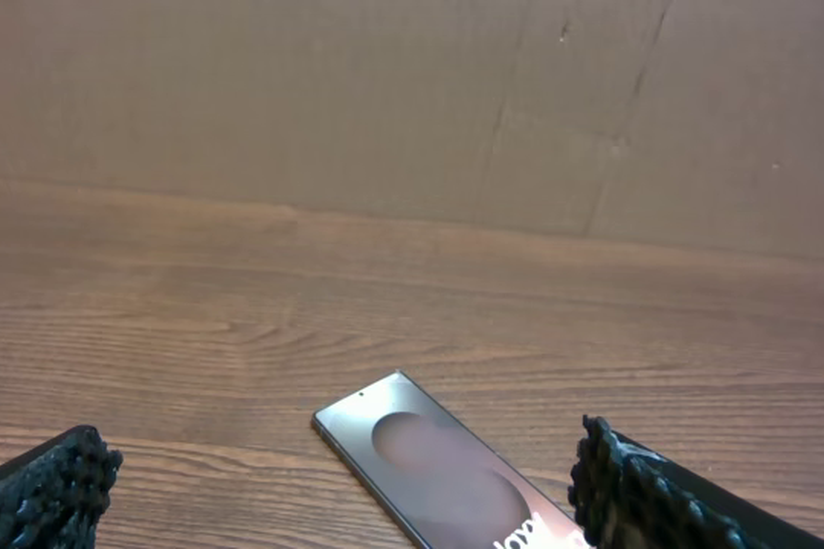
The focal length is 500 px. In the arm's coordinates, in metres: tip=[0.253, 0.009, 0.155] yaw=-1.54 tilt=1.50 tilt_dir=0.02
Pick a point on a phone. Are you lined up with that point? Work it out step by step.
Phone: pixel (460, 500)
Spot straight below the gripper: below the picture
Offset right in the picture ≈ 0.083 m
Offset up in the picture ≈ 0.110 m
Picture right, in the arm's axes = (cos(yaw), sin(yaw)) = (cos(-1.54), sin(-1.54)) = (0.031, -1.000)
Picture up, in the arm's axes = (-sin(yaw), cos(yaw)) = (1.000, 0.031)
Move = offset right · picture right + offset up · picture up = 0.083 · (0.031, -1.000) + 0.110 · (1.000, 0.031) = (0.113, -0.080) m
Goal = tip + move = (0.253, 0.009) + (0.113, -0.080) = (0.366, -0.071) m
Distance to move = √(0.113² + (-0.080)²) = 0.138 m
Lined up (within 0.02 m)? 0.138 ≥ 0.02, so no
